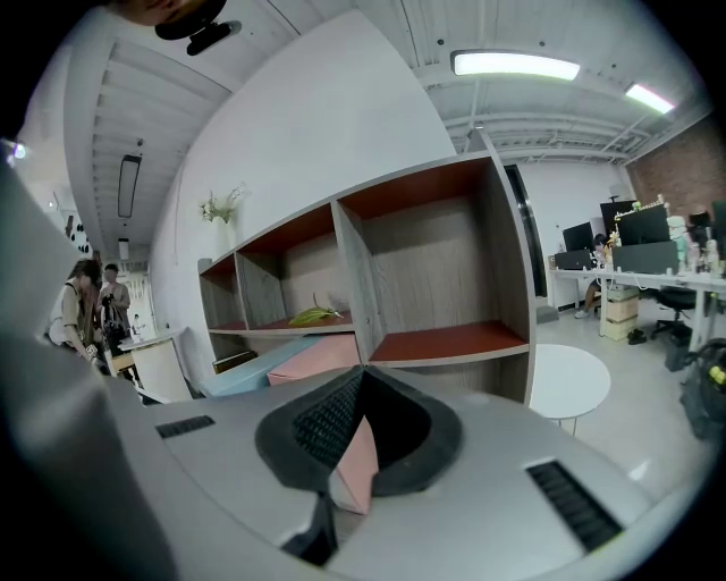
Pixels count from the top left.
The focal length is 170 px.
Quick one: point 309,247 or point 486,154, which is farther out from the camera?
Point 309,247.
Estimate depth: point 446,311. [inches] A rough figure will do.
13 inches.
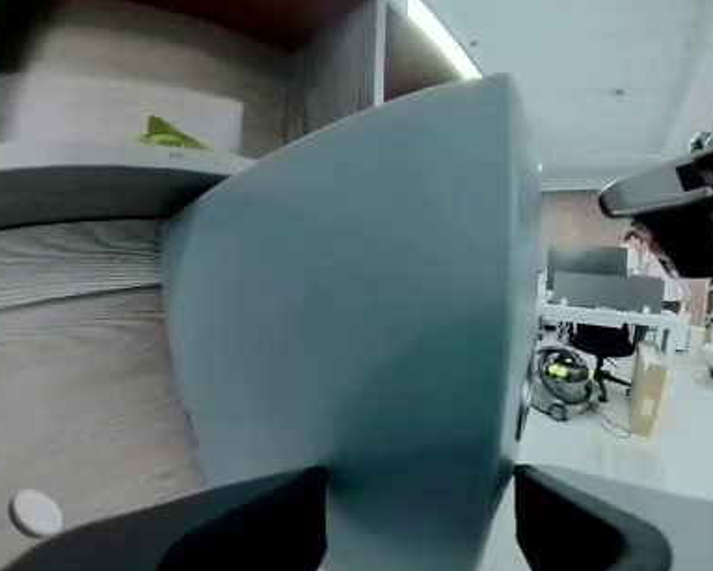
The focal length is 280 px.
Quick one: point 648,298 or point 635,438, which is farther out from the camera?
Point 648,298.
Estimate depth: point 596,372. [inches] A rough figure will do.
63 inches.
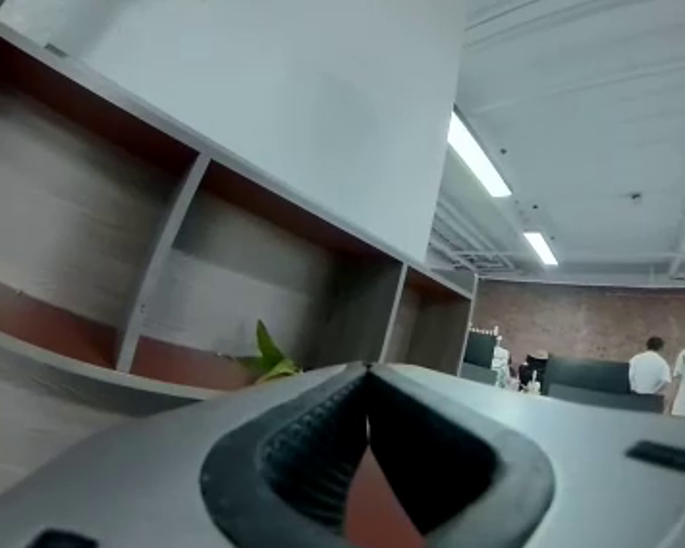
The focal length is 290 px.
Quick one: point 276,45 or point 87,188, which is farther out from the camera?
Point 276,45.
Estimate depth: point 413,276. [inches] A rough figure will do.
20 inches.
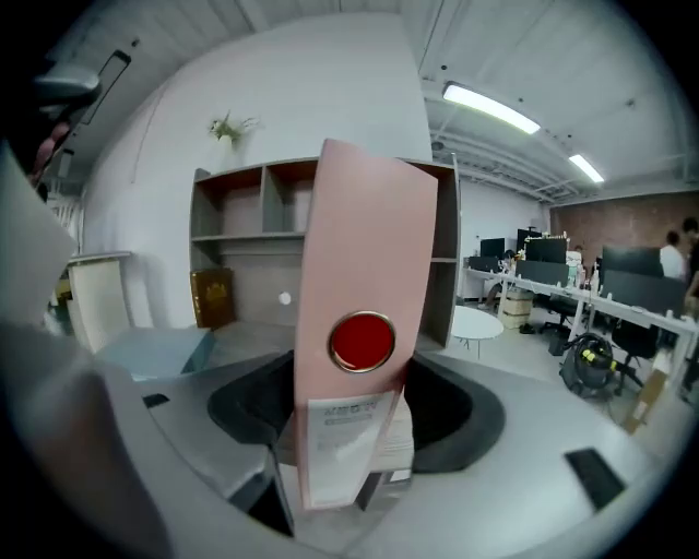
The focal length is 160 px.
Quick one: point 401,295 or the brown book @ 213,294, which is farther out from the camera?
The brown book @ 213,294.
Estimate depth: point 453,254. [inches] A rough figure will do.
16 inches.
